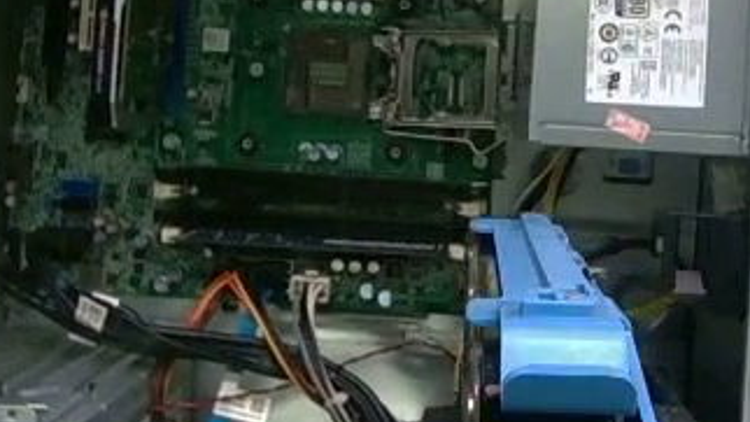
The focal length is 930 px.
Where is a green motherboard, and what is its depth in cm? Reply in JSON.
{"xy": [262, 26], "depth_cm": 46.7}
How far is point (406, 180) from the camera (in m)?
0.46
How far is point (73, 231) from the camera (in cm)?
45.2
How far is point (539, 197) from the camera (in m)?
0.46
